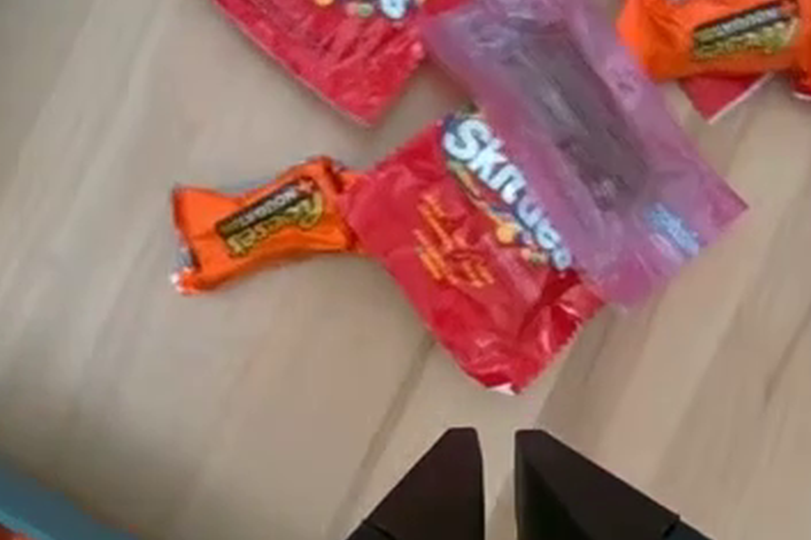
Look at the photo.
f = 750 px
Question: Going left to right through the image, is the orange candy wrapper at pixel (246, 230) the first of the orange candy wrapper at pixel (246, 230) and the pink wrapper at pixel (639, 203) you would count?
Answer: yes

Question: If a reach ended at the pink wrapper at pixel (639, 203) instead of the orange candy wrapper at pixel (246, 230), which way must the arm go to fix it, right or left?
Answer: left

